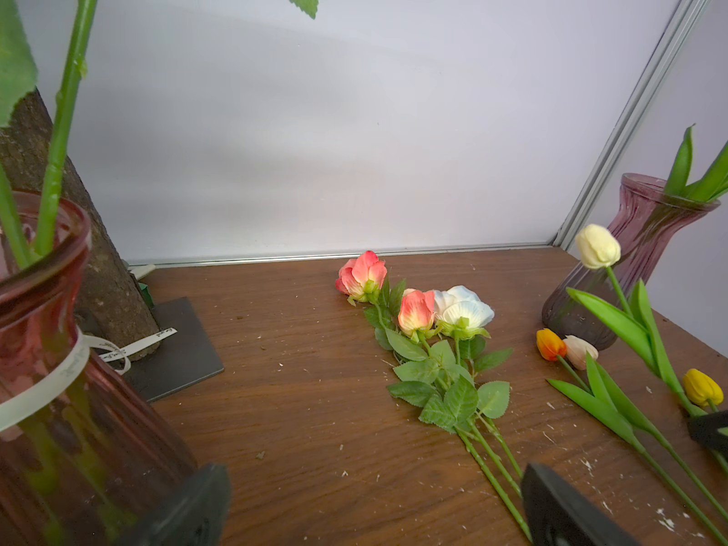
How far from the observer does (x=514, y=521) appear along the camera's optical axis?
247 mm

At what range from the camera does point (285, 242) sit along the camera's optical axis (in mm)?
556

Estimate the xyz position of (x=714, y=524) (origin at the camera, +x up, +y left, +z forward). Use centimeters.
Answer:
(-22.3, -33.5, 26.5)

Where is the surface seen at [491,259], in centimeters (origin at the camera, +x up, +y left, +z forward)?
(2.3, -26.9, 64.0)

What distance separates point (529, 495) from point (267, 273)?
459 millimetres

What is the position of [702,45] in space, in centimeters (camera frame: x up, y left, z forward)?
(38.2, -60.6, 56.3)

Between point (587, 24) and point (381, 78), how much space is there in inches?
14.70

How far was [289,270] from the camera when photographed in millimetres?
505

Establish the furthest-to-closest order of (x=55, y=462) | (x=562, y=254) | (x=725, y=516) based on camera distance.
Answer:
1. (x=562, y=254)
2. (x=725, y=516)
3. (x=55, y=462)

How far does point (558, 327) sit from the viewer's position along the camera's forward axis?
0.454 m

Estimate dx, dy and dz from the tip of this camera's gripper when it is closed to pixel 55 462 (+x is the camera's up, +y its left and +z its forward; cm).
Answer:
(-1.7, 13.2, 3.5)

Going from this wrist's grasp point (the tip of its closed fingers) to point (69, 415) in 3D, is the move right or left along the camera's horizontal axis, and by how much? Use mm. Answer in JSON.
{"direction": "left", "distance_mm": 128}

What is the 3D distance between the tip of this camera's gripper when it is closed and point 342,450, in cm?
21.4

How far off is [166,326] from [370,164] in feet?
1.241

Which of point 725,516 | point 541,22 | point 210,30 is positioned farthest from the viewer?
point 541,22

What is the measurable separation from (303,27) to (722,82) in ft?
2.322

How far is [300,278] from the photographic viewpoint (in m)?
0.491

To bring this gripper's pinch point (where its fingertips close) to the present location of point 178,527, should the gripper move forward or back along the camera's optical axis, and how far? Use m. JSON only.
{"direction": "back", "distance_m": 0.025}

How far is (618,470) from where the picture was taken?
0.297 metres

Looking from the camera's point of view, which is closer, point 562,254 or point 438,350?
point 438,350

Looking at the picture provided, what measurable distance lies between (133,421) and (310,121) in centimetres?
42.6

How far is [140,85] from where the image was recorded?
401 millimetres

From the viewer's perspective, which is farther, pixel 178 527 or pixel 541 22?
pixel 541 22

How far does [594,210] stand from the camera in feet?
2.397

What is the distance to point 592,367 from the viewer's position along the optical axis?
0.374 m

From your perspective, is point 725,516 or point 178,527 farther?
point 725,516

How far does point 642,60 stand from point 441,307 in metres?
0.635
